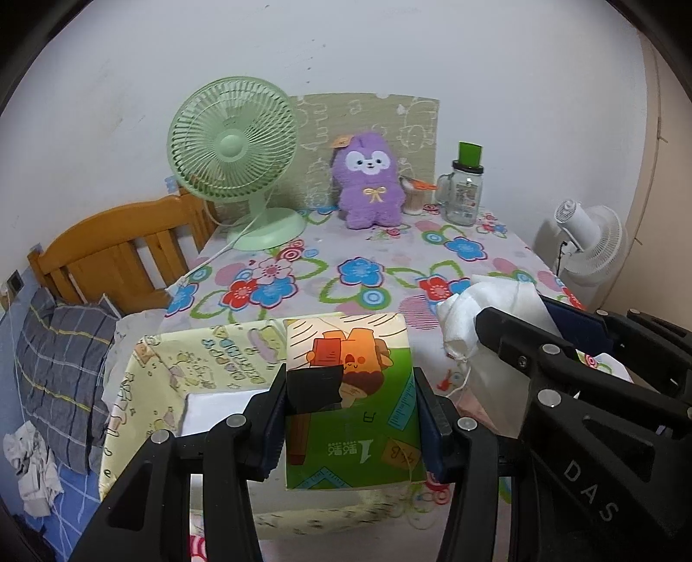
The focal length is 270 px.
> Of the small cup at pixel (413, 195) and the green desk fan at pixel (234, 160), which is a longer way from the camera?
small cup
> Work out how far the white bag at pixel (461, 315) is from the pale yellow storage box at pixel (190, 363). Report lengths in cm.
22.6
> How far away from the viewer does the purple plush toy at pixel (370, 182) sit? Report lengths in cm.
48.9
